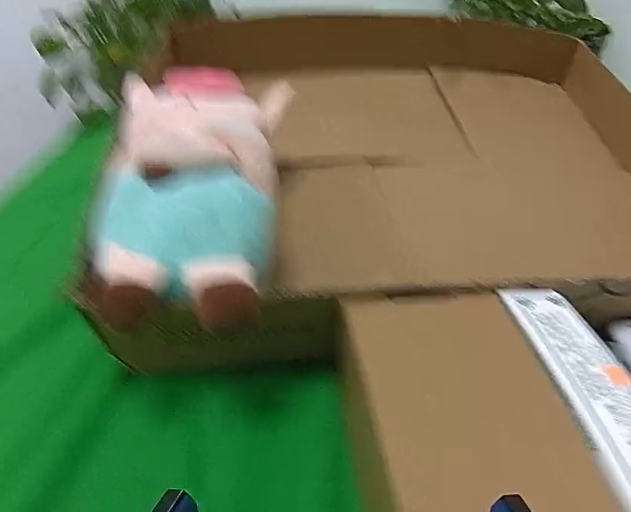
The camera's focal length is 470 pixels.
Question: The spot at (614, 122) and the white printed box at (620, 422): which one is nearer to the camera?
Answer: Of the spot at (614, 122) and the white printed box at (620, 422), the one in front from the camera's view is the white printed box at (620, 422).

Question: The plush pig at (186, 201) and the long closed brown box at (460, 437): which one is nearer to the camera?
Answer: Of the plush pig at (186, 201) and the long closed brown box at (460, 437), the one in front from the camera's view is the long closed brown box.

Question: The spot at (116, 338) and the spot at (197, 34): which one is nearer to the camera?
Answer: Of the spot at (116, 338) and the spot at (197, 34), the one in front from the camera's view is the spot at (116, 338).

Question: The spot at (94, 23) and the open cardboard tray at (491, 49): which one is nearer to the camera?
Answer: Of the spot at (94, 23) and the open cardboard tray at (491, 49), the one in front from the camera's view is the open cardboard tray at (491, 49).

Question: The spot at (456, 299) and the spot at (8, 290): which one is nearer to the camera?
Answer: Of the spot at (456, 299) and the spot at (8, 290), the one in front from the camera's view is the spot at (456, 299).

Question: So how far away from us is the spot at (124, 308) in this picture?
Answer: The spot at (124, 308) lies at roughly 17.2 cm from the camera.

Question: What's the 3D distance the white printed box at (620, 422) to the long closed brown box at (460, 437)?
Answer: The white printed box at (620, 422) and the long closed brown box at (460, 437) sit about 6.3 cm from each other.

